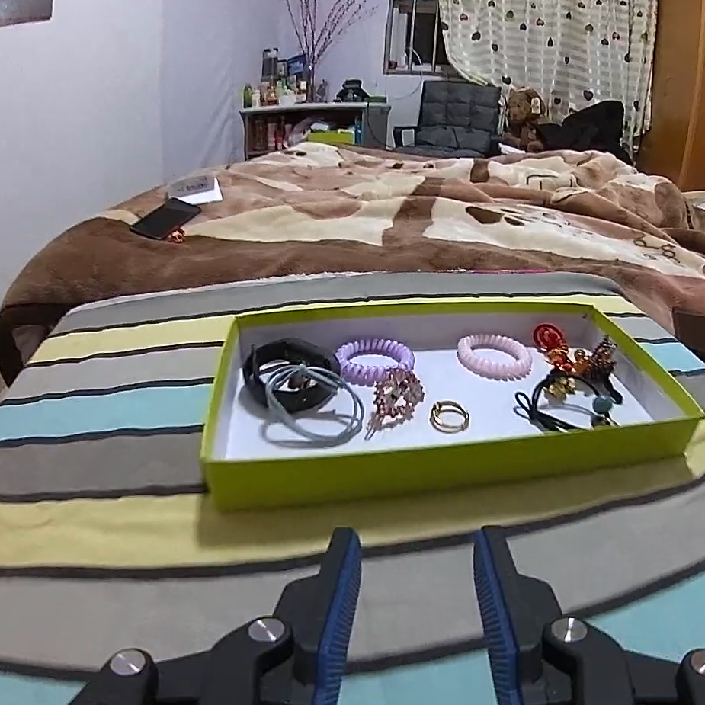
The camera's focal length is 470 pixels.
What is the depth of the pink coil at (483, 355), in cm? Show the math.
Real size: about 5.4 cm
Opposite edges: (456, 352), (532, 361)
Size in pixels = sqrt((532 - 456)^2 + (361 - 352)^2) = 77 px
Depth = focal length * real size / size in pixels = 470 * 5.4 / 77 = 33.0 cm
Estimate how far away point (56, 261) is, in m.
0.588
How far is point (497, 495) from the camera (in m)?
0.232
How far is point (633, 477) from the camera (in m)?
0.248
